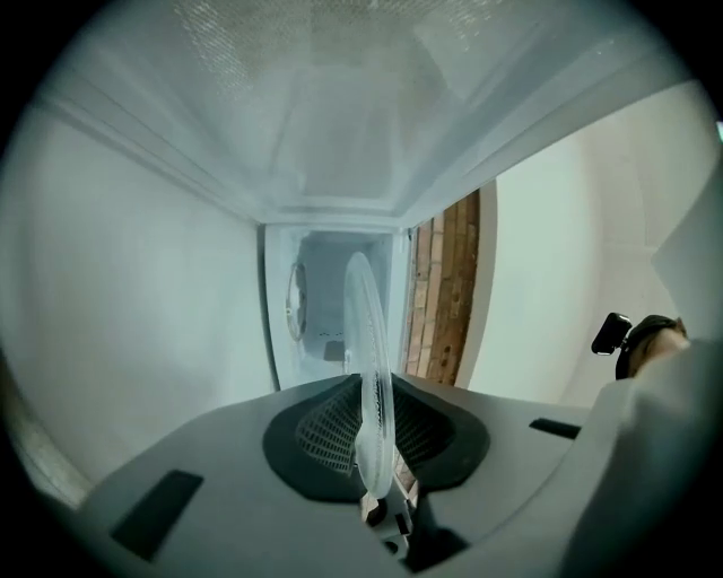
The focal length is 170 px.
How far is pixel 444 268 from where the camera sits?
0.652 metres

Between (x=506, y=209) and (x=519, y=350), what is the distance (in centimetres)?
63.7

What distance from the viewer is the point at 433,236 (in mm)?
624

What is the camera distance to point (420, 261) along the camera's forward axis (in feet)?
2.074

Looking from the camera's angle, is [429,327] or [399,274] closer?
[399,274]

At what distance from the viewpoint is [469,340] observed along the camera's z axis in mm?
618

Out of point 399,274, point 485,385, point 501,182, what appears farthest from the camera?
point 485,385

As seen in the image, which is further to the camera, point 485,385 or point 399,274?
point 485,385

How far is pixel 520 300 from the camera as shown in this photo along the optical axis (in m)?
0.578

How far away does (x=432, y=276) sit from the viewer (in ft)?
2.131

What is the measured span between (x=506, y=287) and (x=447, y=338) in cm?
33.0

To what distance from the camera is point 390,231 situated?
26.2 centimetres

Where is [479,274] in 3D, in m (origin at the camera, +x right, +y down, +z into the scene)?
(0.450, -0.050, 0.610)

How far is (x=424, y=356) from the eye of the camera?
712mm

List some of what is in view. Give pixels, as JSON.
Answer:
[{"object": "turntable plate", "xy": [368, 338]}]

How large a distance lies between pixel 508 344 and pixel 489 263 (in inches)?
15.24

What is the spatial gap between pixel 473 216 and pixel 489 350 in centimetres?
57.2

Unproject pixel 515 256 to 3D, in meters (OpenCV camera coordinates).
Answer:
(0.586, -0.121, 0.543)
